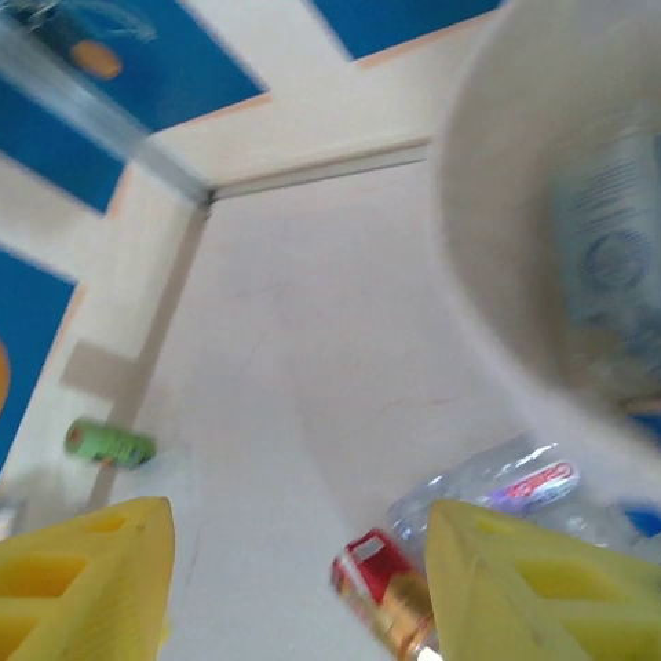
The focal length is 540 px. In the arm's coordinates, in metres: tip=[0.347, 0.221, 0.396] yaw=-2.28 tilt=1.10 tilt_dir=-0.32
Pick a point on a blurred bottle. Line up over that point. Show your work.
Blurred bottle: pixel (638, 243)
Going straight down, the gripper lands at: (634, 601)
Offset right in the image ≈ 0.065 m
Offset up in the image ≈ 0.130 m
Image right, in the arm's axes = (cos(yaw), sin(yaw)) = (cos(-2.28), sin(-2.28)) = (-0.651, -0.759)
Image up, in the arm's axes = (-sin(yaw), cos(yaw)) = (0.759, -0.651)
Move = offset right × image right + offset up × image up = 0.065 × (-0.651, -0.759) + 0.130 × (0.759, -0.651) = (0.056, -0.134) m
Target = tip + move = (0.347, 0.221) + (0.056, -0.134) = (0.403, 0.087) m
Distance to move = √(0.056² + (-0.134)²) = 0.145 m
Lined up before the move (within 0.02 m)? 0.145 ≥ 0.02, so no
